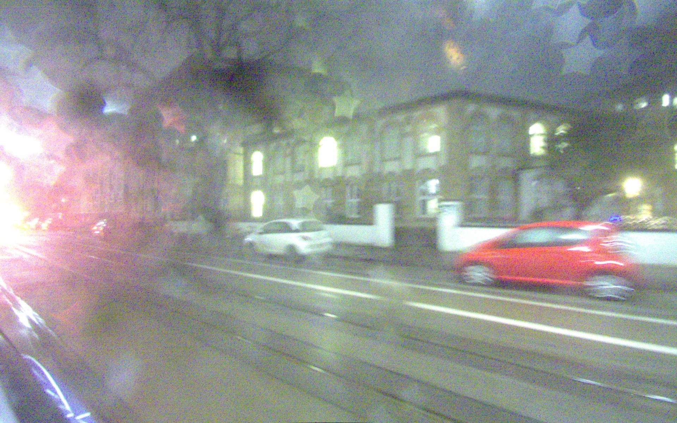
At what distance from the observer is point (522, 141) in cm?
2072

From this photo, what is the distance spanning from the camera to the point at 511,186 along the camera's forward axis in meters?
20.9

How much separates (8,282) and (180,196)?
3424cm

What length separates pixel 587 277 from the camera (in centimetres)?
663

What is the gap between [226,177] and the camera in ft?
58.2

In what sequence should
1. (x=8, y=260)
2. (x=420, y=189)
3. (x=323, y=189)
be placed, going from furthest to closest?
1. (x=323, y=189)
2. (x=420, y=189)
3. (x=8, y=260)

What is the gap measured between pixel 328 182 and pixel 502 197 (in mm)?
11406

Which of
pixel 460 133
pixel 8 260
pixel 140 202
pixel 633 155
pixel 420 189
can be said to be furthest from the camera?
pixel 140 202

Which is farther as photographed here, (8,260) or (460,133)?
(460,133)

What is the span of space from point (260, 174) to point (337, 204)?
32.2 ft

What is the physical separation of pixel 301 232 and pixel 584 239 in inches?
312

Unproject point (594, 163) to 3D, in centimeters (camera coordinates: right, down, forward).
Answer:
(960, -169, 1292)

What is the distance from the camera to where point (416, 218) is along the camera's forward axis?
20.9m

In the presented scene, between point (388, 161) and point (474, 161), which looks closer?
point (474, 161)

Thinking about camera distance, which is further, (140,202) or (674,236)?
(140,202)

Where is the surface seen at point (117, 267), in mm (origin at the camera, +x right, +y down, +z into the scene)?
(-6908, 1762, 11251)

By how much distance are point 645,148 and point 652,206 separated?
91.2 inches

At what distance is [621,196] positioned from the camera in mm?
12838

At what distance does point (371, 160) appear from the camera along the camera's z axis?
23.0 metres

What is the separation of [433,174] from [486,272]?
512 inches

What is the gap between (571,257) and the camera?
683 cm

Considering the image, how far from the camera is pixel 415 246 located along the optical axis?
1588 centimetres

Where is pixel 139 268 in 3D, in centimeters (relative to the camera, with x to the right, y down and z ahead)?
(-611, 178, 1111)
